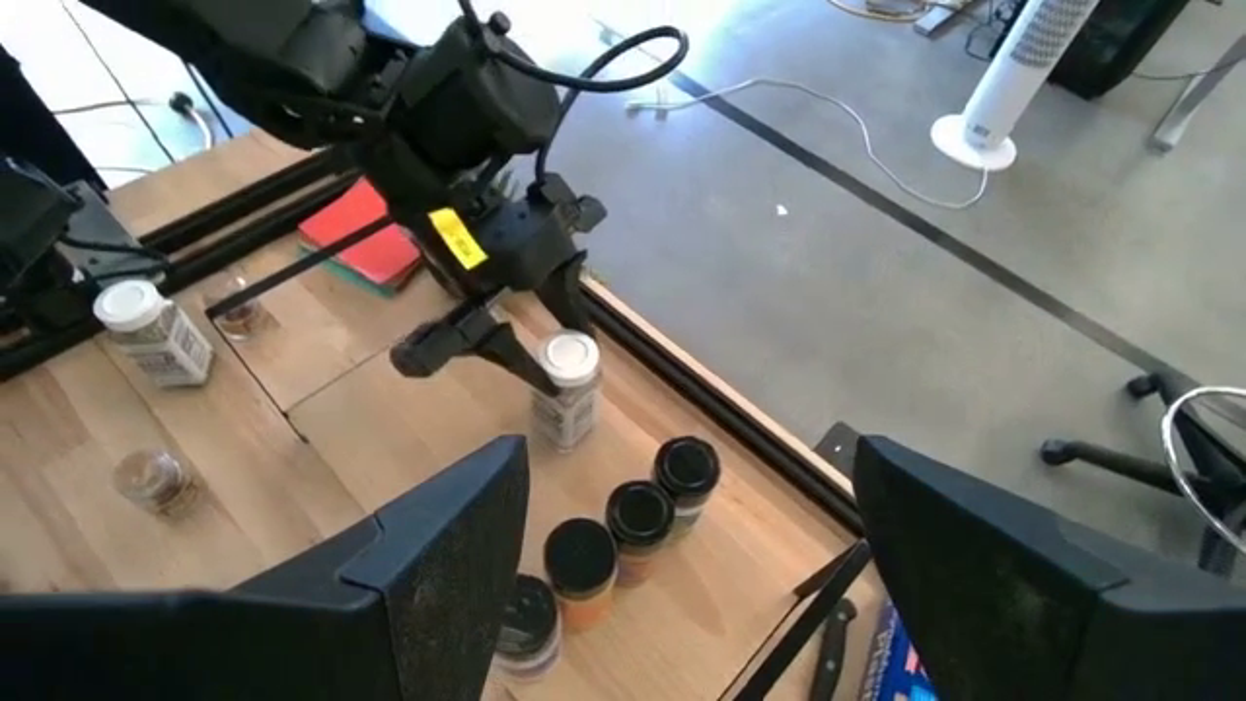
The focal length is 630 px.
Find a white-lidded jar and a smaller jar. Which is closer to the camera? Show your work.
White-lidded jar: pixel (152, 332), depth ≈ 51.6 cm
Smaller jar: pixel (637, 507), depth ≈ 40.0 cm
Depths: 40.0 < 51.6
Closer: smaller jar
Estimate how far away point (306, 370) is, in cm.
60.7
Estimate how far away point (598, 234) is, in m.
1.861
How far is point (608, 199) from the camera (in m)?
1.947
